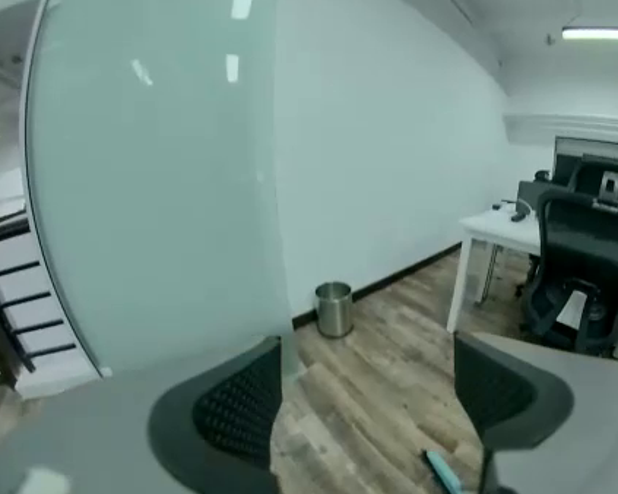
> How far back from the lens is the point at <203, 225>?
0.814 m
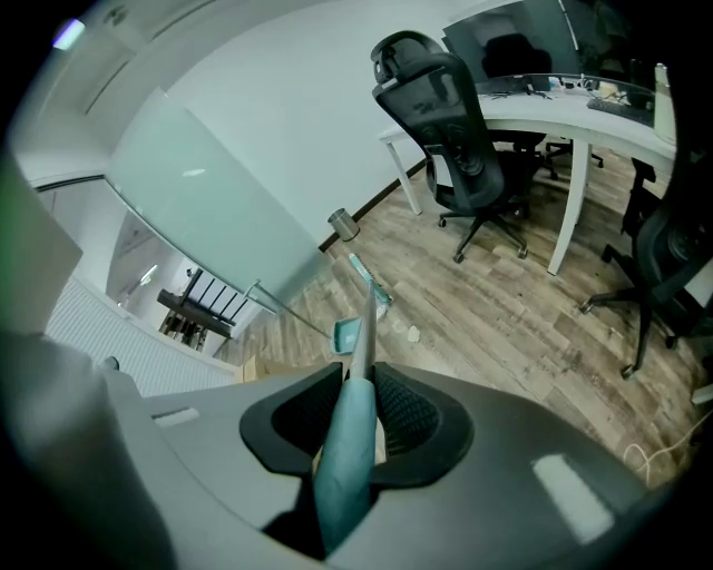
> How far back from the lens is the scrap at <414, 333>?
0.882 m
